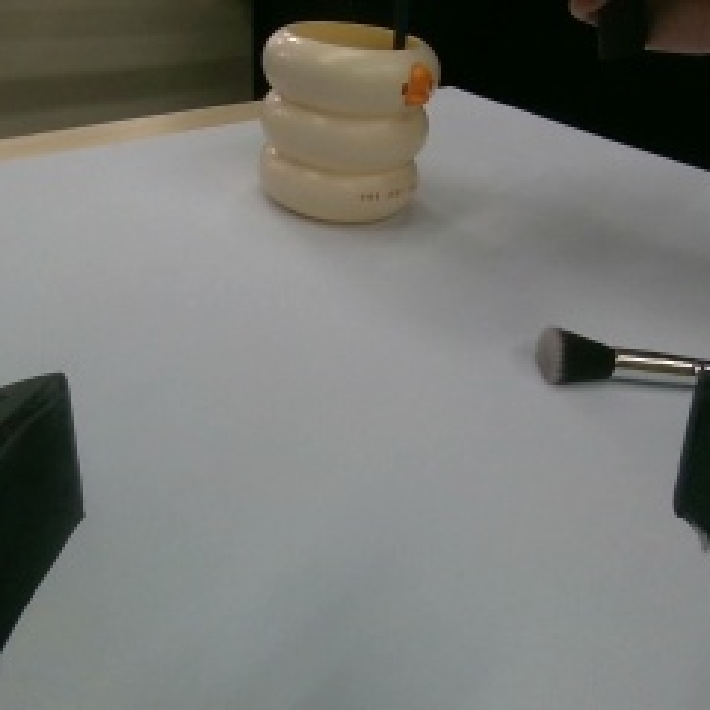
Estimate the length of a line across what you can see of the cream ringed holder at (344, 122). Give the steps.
Physical size ≈ 9.7 cm
Edge pixels: (260, 113), (428, 131)
Apparent size = sqrt((428 - 260)^2 + (131 - 113)^2) = 169 px
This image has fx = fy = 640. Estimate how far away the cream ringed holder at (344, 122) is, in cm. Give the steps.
Distance from the camera = focal length * physical size / apparent size = 640 * 9.7 / 169 = 36.7 cm
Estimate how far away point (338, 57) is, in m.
0.332
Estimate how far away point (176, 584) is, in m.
0.182
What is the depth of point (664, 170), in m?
0.547
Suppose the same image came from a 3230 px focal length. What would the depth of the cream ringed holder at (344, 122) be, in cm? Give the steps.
Distance from the camera = focal length * physical size / apparent size = 3230 * 9.7 / 169 = 185.4 cm
